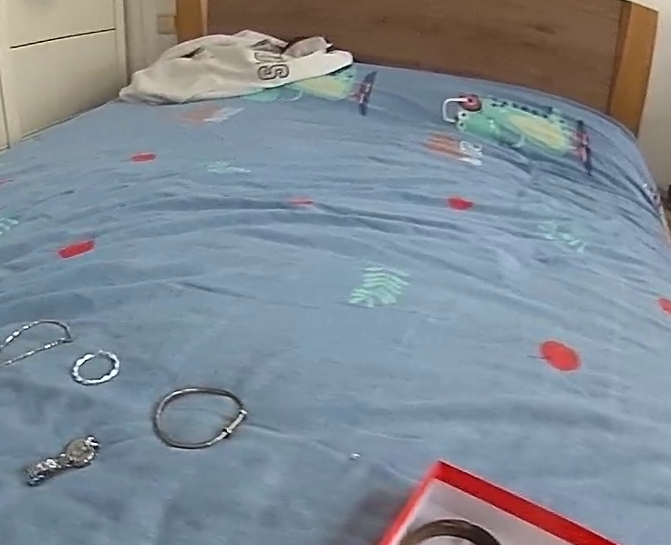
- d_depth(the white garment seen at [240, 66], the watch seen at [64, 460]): 1.11 metres
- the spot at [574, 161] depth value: 1.25 metres
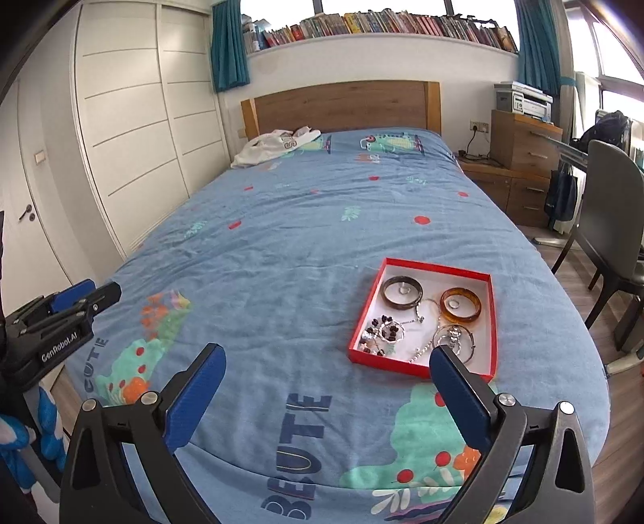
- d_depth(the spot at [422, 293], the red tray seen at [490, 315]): 0.08 metres
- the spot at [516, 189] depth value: 1.32 metres
